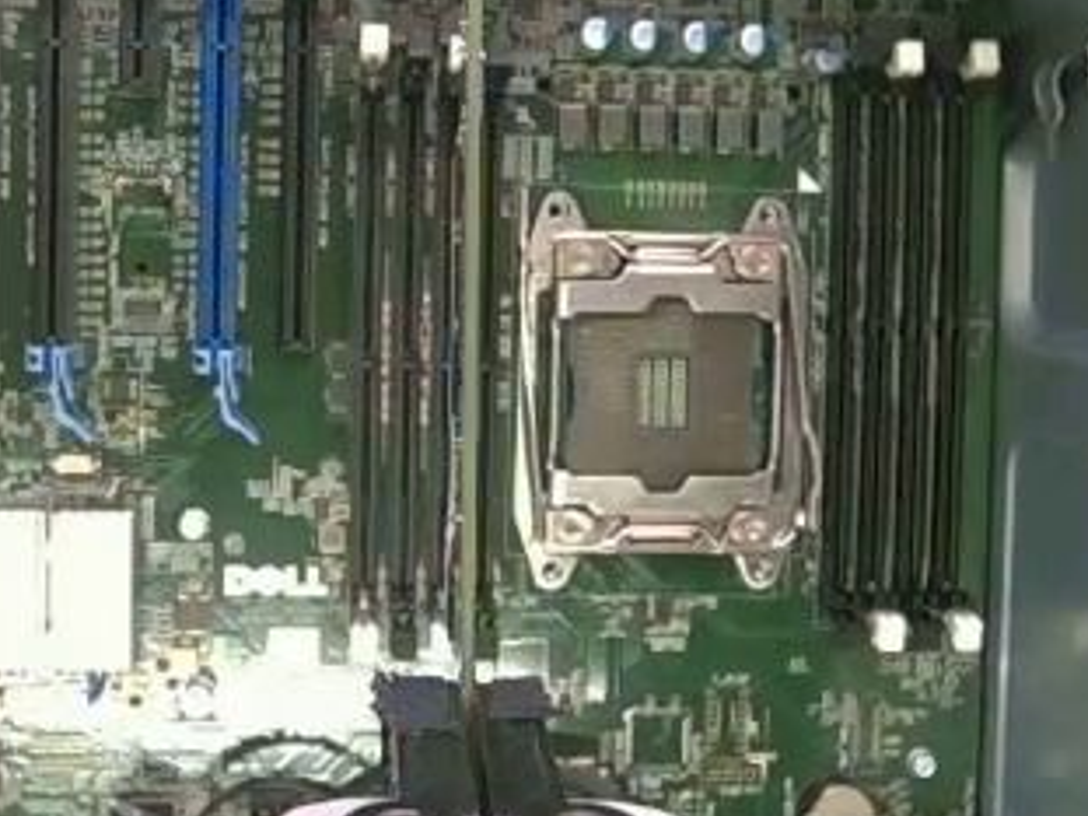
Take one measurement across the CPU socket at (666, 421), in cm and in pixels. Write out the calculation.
Real size ≈ 8.4 cm
Endpoints: (666, 232), (666, 555)
Size in pixels = 555 - 232 = 323 px
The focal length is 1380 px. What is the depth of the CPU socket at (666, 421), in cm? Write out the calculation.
Depth = focal length · real size / size in pixels = 1380 · 8.4 / 323 = 35.9 cm
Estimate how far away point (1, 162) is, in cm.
34.8
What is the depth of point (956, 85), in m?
0.354
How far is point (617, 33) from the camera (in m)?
0.357
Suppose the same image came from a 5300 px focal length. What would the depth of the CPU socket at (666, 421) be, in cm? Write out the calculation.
Depth = focal length · real size / size in pixels = 5300 · 8.4 / 323 = 137.8 cm
